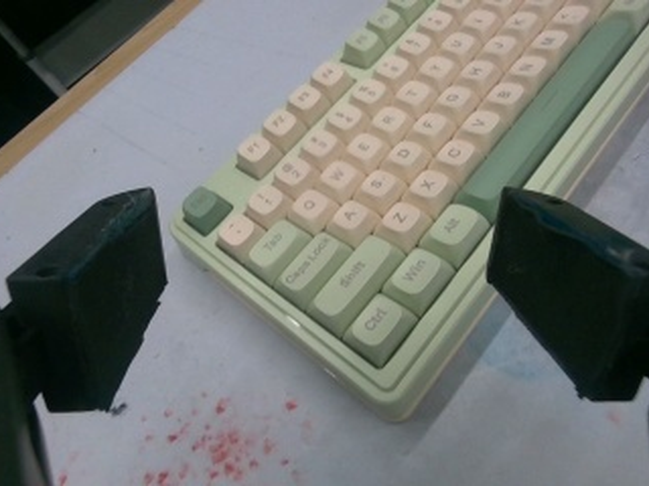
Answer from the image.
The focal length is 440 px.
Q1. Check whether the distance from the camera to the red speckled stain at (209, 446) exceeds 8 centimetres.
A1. yes

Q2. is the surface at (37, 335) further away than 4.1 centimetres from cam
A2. yes

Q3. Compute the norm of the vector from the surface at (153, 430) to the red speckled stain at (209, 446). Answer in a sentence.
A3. A straight line from the surface at (153, 430) to the red speckled stain at (209, 446) would be 3.1 centimetres long.

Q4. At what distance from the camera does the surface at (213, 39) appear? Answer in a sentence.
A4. The photo places the surface at (213, 39) at a depth of 37.2 centimetres.

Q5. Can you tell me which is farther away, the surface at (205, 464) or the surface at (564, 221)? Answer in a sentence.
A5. Between the surface at (205, 464) and the surface at (564, 221), the more distant from the lens is the surface at (205, 464).

